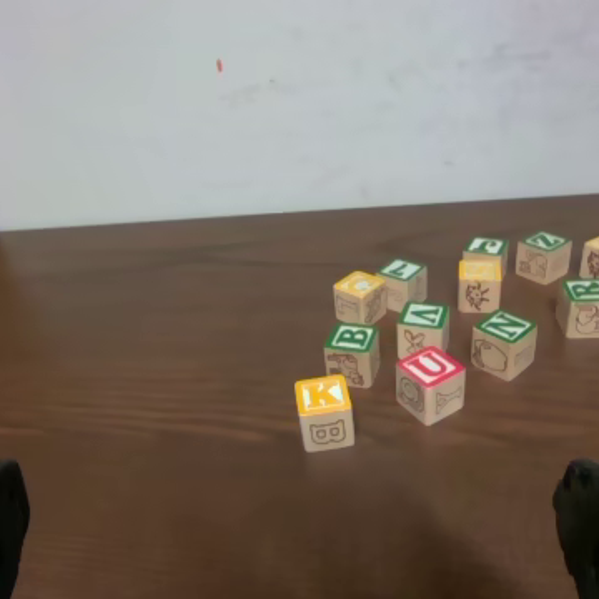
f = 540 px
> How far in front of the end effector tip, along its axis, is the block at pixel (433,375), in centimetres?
Roughly 19.1 cm
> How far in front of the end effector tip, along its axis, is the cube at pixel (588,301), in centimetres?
Roughly 24.7 cm
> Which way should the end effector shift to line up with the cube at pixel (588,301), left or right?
Right
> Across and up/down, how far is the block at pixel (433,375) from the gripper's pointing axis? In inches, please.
3.3 in to the right and 4.1 in down
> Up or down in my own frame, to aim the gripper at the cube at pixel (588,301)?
Down
